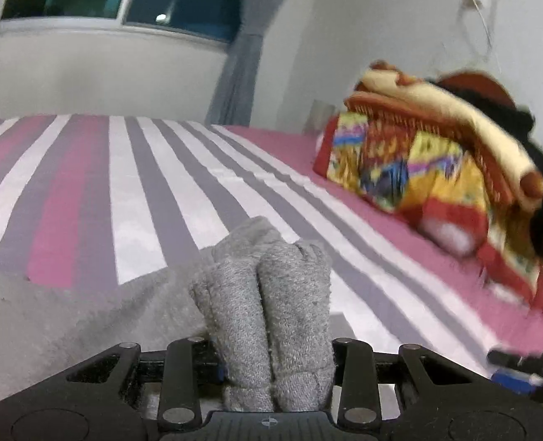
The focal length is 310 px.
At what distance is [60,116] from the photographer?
0.889 metres

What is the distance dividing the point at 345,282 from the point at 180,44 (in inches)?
72.01

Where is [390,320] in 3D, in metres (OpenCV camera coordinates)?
(0.141, 0.115, 0.335)

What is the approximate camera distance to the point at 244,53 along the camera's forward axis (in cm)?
175.0

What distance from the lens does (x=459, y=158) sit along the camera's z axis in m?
0.623

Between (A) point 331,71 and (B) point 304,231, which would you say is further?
(A) point 331,71

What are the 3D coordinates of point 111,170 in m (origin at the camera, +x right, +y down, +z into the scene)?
(-0.296, -0.099, 0.524)

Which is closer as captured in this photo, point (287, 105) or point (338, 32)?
point (338, 32)

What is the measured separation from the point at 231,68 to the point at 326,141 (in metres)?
1.159

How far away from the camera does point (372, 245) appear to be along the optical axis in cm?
52.6

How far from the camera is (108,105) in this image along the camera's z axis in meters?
1.572

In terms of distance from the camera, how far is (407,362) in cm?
8.1

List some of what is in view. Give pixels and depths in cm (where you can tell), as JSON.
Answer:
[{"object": "striped bedsheet", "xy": [146, 197], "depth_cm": 45.5}, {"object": "grey pants", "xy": [63, 330]}, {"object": "folded blanket", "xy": [436, 173], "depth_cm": 64.1}]

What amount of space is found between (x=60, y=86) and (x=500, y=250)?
205.6cm

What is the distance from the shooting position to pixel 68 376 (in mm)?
66

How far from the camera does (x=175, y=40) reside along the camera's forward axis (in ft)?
5.288

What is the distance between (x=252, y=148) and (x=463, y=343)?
0.801 meters

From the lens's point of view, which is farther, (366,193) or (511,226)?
(366,193)
